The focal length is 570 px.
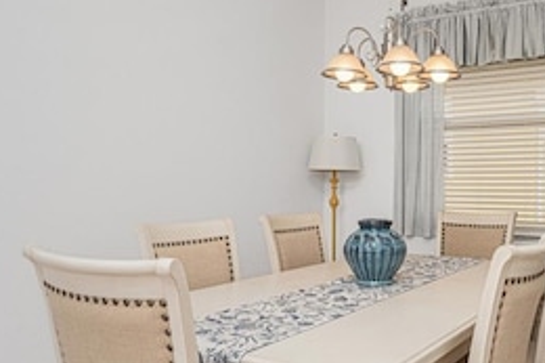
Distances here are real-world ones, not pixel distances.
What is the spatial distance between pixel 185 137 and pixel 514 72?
208 cm

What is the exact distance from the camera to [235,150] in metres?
3.64

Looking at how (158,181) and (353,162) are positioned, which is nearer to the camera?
(158,181)

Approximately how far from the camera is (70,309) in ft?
4.00

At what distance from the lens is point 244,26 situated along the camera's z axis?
146 inches

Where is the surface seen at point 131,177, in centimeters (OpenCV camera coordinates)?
(-68, -2, 305)

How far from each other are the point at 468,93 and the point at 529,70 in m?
0.43

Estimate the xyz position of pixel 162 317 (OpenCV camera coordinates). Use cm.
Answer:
(-19, 25, 108)

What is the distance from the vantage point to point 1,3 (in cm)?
258

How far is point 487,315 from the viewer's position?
4.01 feet

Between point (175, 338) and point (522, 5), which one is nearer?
point (175, 338)

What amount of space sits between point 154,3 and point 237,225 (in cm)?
137

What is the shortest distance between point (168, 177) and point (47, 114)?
71cm

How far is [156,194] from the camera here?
3.16m

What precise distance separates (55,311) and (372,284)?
1.12m

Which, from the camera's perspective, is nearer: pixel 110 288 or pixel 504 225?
pixel 110 288

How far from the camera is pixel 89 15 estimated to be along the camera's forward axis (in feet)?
9.47

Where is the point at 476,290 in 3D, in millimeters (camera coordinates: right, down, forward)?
(714, 379, 1881)

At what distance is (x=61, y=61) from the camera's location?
2.78m

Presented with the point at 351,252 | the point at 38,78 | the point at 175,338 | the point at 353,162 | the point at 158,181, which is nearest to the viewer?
the point at 175,338

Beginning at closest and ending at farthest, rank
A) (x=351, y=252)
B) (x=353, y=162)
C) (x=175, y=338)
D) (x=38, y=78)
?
(x=175, y=338), (x=351, y=252), (x=38, y=78), (x=353, y=162)

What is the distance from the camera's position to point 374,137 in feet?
13.5

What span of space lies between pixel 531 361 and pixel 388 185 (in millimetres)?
2257
